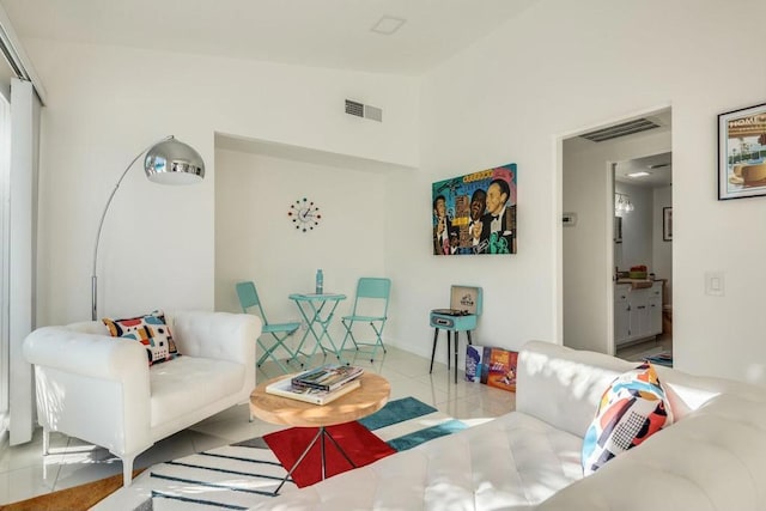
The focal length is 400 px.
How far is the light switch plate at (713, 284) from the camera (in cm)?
232.4
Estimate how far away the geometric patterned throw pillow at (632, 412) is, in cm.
119.2
